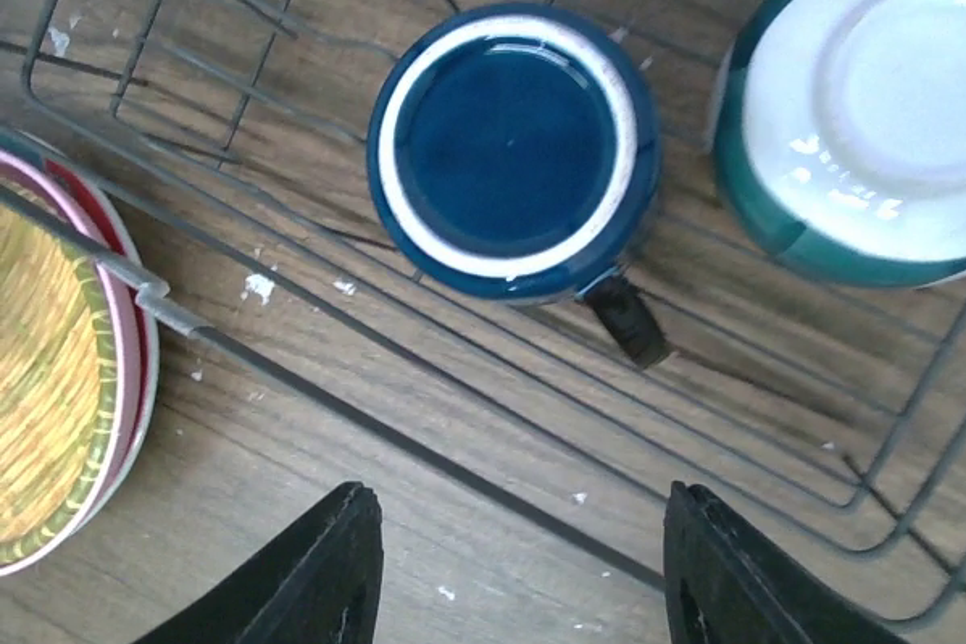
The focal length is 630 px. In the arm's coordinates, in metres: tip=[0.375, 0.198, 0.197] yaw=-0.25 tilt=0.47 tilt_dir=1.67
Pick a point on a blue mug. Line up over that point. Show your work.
Blue mug: at (513, 149)
Going straight down, the gripper lands at: (591, 374)
Gap right in the image ≈ -0.015 m
Gap up in the image ≈ 0.072 m
Image right, in the arm's axes = (cos(yaw), sin(yaw)) = (cos(-0.25), sin(-0.25)) = (0.969, -0.247)
Image up, in the arm's axes = (-sin(yaw), cos(yaw)) = (0.247, 0.969)
Move = gap right * image right + gap up * image up = -0.015 * (0.969, -0.247) + 0.072 * (0.247, 0.969) = (0.003, 0.073) m
Goal = tip + move = (0.375, 0.198) + (0.003, 0.073) = (0.378, 0.271) m
Distance to move = sqrt(0.003^2 + 0.073^2) = 0.073 m
Lined up before the move (within 0.02 m)? 0.073 >= 0.02, so no
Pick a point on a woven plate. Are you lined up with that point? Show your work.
Woven plate: at (58, 375)
Going straight down, the gripper lands at: (591, 374)
Gap right in the image ≈ -0.233 m
Gap up in the image ≈ -0.003 m
Image right, in the arm's axes = (cos(yaw), sin(yaw)) = (cos(-0.25), sin(-0.25)) = (0.969, -0.247)
Image up, in the arm's axes = (-sin(yaw), cos(yaw)) = (0.247, 0.969)
Move = gap right * image right + gap up * image up = -0.233 * (0.969, -0.247) + (-0.003) * (0.247, 0.969) = (-0.227, 0.055) m
Goal = tip + move = (0.375, 0.198) + (-0.227, 0.055) = (0.148, 0.253) m
Distance to move = sqrt((-0.227)^2 + 0.055^2) = 0.234 m
Lined up (within 0.02 m)? 0.234 >= 0.02, so no
